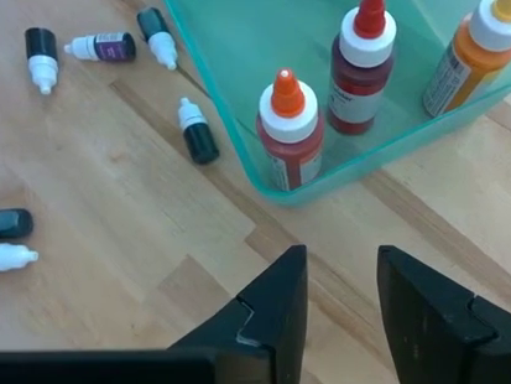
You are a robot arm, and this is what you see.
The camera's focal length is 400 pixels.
**Looking at this wrist camera image, in which direction, left or right, would the translucent teal bin near (257,22) have to be shifted to sit in line with the gripper?**
Right

**Which is positioned farther from the gripper's fingertips, the orange cap near (287,102) or the red-capped bottle near (361,50)?**
The red-capped bottle

**Say whether the translucent teal bin near (257,22) appears up or down from the orange cap near (287,102) in the image.**
Up

**Along the camera's depth axis, is the orange cap near (287,102) farther or closer than the translucent teal bin near (257,22)?**
Closer

